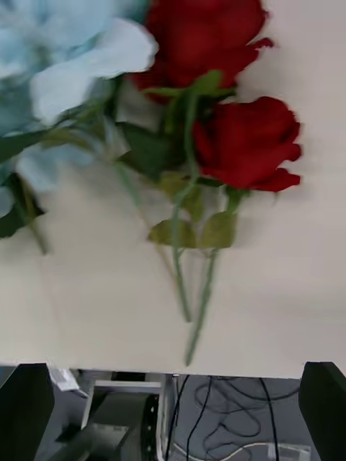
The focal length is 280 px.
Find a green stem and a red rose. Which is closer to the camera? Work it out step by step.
Green stem: pixel (201, 318), depth ≈ 33.1 cm
Red rose: pixel (254, 145), depth ≈ 19.3 cm
Comparison: 19.3 < 33.1
Closer to the camera: red rose
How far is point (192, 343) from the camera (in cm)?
34.9
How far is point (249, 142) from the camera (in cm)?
19.3
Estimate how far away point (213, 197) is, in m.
0.270
